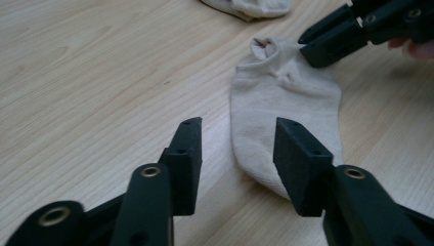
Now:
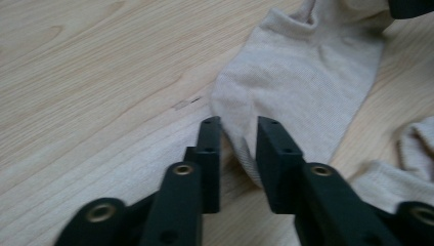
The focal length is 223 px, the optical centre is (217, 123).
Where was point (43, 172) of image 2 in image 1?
[65, 137]
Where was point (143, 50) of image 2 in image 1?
[128, 56]
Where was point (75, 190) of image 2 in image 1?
[88, 145]
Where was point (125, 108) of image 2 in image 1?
[118, 93]
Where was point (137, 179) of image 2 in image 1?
[130, 134]
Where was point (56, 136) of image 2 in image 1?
[71, 115]
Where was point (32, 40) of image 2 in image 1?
[46, 58]
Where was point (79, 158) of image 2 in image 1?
[88, 126]
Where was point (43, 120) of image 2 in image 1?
[61, 107]
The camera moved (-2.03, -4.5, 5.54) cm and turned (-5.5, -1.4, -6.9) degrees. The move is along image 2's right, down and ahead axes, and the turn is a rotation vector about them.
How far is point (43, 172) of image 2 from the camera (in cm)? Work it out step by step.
In image 1: (65, 137)
Lens distortion: small
Without the rotation = (65, 137) rotated by (5.5, 1.4, 6.9) degrees = (73, 98)
Shift in y = 98 - 172 = -74 px
Pixels from centre = 98 - 123 = -25 px
Depth = (focal length * move down - pixels from centre * move ahead) / shift = (223 * (-4.5) - (-25) * 5.54) / (-74) = (-1003.5 - (-138.5)) / (-74) = -865 / (-74) = 11.7 cm
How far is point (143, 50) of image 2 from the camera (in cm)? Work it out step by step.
In image 1: (128, 56)
Lens distortion: small
Without the rotation = (128, 56) rotated by (5.5, 1.4, 6.9) degrees = (141, 22)
Shift in y = 22 - 50 = -28 px
Pixels from centre = 22 - 123 = -101 px
Depth = (focal length * move down - pixels from centre * move ahead) / shift = (223 * (-4.5) - (-101) * 5.54) / (-28) = (-1003.5 - (-559.54)) / (-28) = -443.96 / (-28) = 15.9 cm
